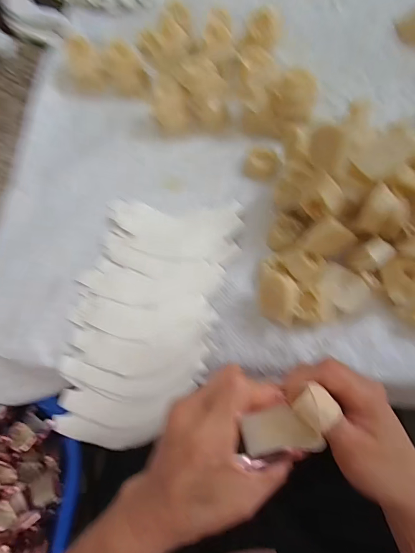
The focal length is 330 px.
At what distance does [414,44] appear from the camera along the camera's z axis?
17.79 inches

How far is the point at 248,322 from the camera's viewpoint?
323 mm

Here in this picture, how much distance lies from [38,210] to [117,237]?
99 mm

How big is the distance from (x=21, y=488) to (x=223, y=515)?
0.351 metres

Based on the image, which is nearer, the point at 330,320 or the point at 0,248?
the point at 330,320

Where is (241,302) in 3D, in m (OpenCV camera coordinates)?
(0.034, 0.026, 0.331)

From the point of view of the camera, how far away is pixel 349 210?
29.4cm

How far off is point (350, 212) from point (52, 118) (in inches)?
14.49

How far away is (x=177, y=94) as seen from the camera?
1.241 ft

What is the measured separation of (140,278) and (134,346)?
6.8 centimetres

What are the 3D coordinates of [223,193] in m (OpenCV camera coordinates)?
(0.018, -0.093, 0.371)

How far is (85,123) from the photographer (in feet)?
1.340

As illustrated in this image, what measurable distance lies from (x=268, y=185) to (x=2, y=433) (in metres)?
0.459

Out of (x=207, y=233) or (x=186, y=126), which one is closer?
(x=207, y=233)

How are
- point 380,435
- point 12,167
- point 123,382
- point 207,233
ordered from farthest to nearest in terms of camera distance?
point 12,167
point 207,233
point 123,382
point 380,435

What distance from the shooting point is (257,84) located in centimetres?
36.7

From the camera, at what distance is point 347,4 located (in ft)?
1.547

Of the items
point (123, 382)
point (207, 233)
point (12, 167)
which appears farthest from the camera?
point (12, 167)

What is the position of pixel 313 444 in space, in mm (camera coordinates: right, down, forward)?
(67, 107, 209)

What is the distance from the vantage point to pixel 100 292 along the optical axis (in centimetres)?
33.3

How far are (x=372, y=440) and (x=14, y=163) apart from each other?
44.4 cm

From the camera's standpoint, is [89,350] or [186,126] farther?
[186,126]

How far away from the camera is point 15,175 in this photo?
383 millimetres
